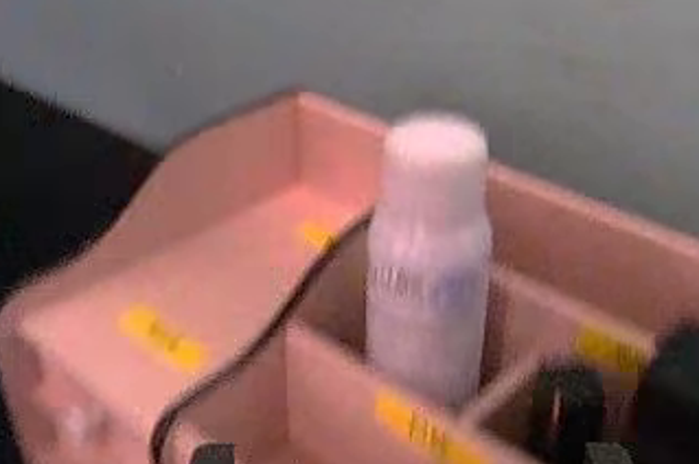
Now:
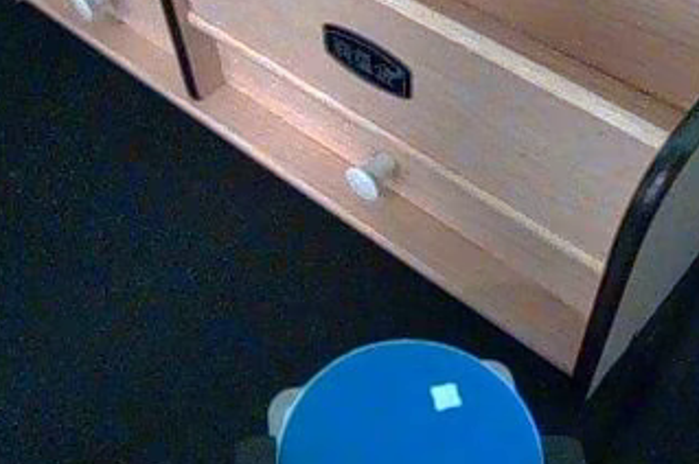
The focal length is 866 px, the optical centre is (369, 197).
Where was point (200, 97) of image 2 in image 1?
out of view
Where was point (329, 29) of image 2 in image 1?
out of view
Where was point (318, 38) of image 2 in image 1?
out of view
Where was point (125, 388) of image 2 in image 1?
out of view
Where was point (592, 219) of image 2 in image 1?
out of view
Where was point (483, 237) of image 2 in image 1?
out of view
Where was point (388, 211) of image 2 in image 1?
out of view
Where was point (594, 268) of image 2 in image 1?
out of view
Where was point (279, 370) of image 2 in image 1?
out of view
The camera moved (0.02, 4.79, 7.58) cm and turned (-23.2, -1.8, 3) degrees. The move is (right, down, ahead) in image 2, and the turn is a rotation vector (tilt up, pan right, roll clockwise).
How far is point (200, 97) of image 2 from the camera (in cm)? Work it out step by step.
Match in image 1: out of view, so can't triangulate
Depth by eye ≈ 30.3 cm
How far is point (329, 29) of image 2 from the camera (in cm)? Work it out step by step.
Match in image 1: out of view, so can't triangulate
Depth by eye ≈ 22.8 cm
